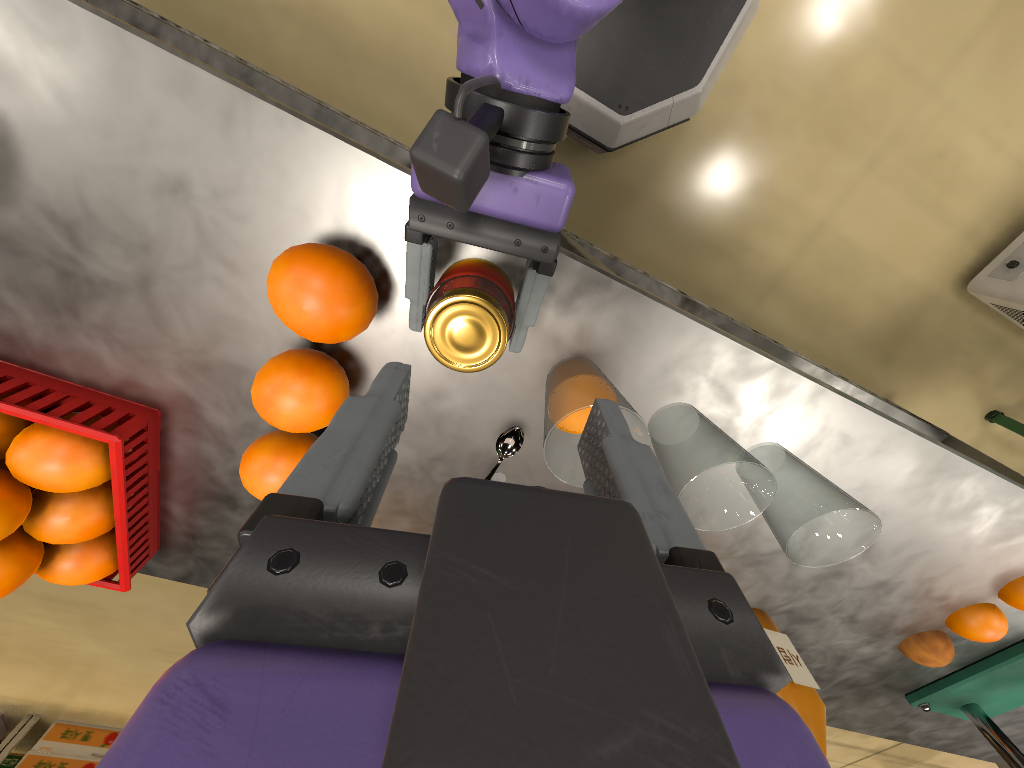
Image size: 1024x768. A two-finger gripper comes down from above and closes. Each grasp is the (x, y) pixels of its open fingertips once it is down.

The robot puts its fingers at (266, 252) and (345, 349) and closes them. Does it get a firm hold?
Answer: Yes

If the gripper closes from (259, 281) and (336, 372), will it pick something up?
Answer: No

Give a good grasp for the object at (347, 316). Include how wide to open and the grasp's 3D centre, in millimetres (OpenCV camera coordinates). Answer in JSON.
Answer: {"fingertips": [[284, 239], [364, 339]], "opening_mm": 90, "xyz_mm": [-146, -72, 285]}

